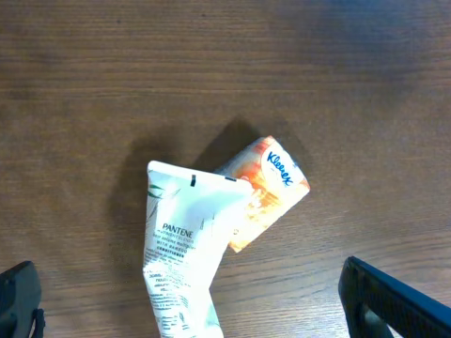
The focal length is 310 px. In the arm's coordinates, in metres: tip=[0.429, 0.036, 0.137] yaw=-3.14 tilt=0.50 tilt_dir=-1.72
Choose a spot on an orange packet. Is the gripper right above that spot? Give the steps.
Orange packet: at (264, 165)
Spot straight below the gripper: (177, 228)
Error right in the picture ≈ 0.062 m
Error up in the picture ≈ 0.042 m
Picture right, in the arm's axes = (cos(yaw), sin(yaw)) = (cos(-3.14), sin(-3.14)) = (-1.000, -0.002)
Picture up, in the arm's axes = (-sin(yaw), cos(yaw)) = (0.002, -1.000)
Move = error right × picture right + error up × picture up = 0.062 × (-1.000, -0.002) + 0.042 × (0.002, -1.000) = (-0.062, -0.042) m
Target = tip + move = (0.429, 0.036) + (-0.062, -0.042) = (0.367, -0.006) m
Length of the move = √((-0.062)² + (-0.042)²) = 0.075 m
Lined up (within 0.02 m)? 0.075 ≥ 0.02, so no
